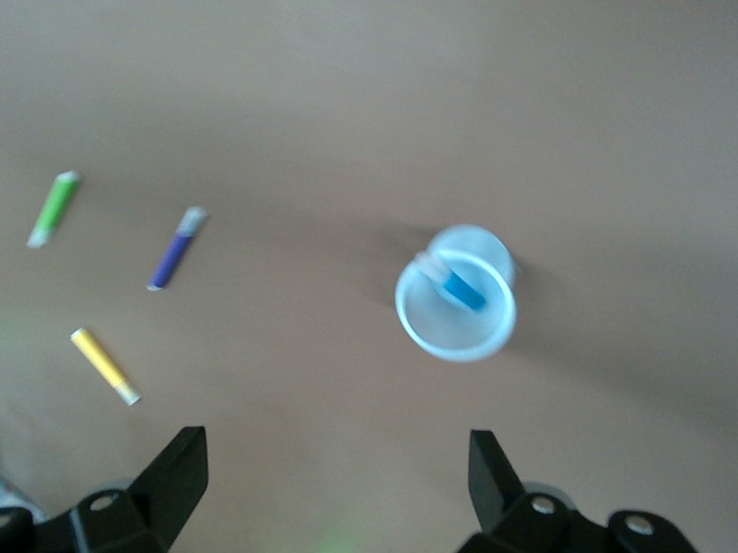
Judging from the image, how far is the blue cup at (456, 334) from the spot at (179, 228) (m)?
0.346 m
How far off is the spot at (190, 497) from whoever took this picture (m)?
0.137 m
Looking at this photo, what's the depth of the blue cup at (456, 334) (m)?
0.388 m
